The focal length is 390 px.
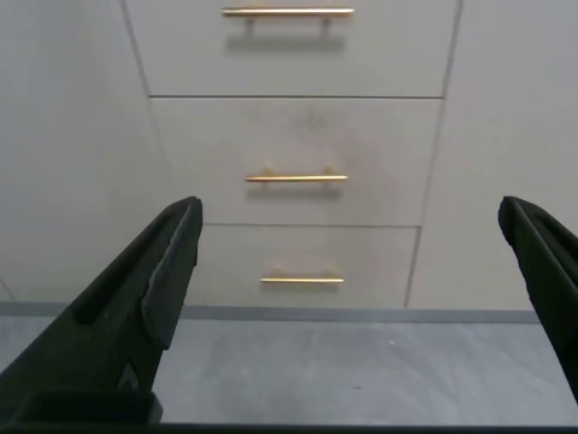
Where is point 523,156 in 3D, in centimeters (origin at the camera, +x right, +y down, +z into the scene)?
(32.4, -8.4, 51.7)

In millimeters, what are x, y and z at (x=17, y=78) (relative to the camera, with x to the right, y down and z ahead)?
(-350, -179, 540)

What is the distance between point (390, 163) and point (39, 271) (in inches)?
26.72

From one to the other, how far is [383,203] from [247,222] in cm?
21.7

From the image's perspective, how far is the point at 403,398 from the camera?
0.70 m

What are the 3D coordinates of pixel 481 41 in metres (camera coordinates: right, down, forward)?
(0.224, -0.205, 0.439)

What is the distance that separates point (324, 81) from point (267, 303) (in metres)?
0.43

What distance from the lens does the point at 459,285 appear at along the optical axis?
67.4cm

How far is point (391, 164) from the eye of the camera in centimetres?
54.5

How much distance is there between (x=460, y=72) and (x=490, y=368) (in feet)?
1.86

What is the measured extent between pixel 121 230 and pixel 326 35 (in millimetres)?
465

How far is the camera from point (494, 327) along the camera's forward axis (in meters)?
0.80

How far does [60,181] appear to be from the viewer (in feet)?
2.09

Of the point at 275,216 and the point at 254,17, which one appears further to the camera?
the point at 275,216

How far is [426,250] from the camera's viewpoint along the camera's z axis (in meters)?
0.63

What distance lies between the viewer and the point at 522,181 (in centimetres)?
54.0

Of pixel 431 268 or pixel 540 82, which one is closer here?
pixel 540 82

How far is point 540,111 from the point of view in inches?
18.86

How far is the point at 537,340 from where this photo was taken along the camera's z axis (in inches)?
30.10

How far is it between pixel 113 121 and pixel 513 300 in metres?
0.72

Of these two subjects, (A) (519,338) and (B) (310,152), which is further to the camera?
(A) (519,338)
